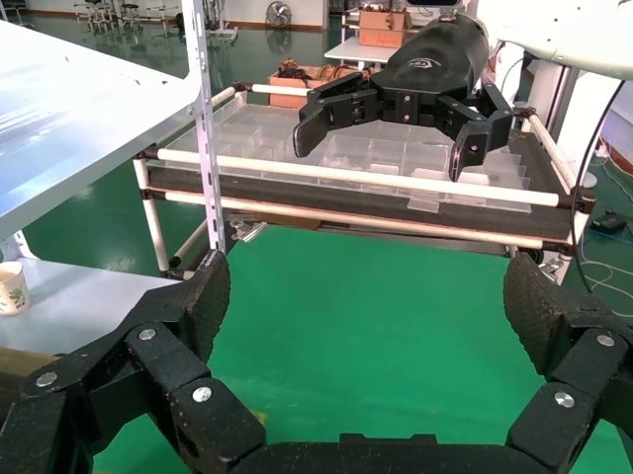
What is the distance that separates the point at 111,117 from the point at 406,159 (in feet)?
2.54

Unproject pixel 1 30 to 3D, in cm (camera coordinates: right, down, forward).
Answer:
(-49.0, -32.4, 70.7)

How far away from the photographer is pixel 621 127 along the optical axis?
3.08m

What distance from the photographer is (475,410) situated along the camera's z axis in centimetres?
54.2

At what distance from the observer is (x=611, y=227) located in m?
2.40

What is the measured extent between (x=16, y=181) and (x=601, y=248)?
2630 millimetres

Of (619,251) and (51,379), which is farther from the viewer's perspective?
(619,251)

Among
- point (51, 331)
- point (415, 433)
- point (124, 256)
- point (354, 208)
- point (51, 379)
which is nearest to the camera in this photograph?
point (51, 379)

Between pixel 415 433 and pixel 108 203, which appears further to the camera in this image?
pixel 108 203

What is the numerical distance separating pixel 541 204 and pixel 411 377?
66.8 cm

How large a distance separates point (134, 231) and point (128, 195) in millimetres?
442

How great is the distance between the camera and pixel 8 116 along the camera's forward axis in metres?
0.63

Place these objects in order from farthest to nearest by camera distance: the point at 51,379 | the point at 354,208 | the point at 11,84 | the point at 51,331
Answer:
1. the point at 354,208
2. the point at 51,331
3. the point at 11,84
4. the point at 51,379

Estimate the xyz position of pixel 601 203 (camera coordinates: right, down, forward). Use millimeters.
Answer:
(1896, -221, 2718)

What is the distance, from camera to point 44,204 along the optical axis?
0.53m

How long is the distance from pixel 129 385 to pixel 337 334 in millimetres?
569

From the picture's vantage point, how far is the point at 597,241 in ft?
7.72

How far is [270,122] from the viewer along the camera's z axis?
4.529ft

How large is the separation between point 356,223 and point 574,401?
99.4 cm

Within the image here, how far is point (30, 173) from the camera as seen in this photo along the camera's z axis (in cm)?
56.3

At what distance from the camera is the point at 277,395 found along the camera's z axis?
1.846 feet

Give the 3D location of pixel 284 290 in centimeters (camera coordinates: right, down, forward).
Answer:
(-5.3, 9.2, 73.6)
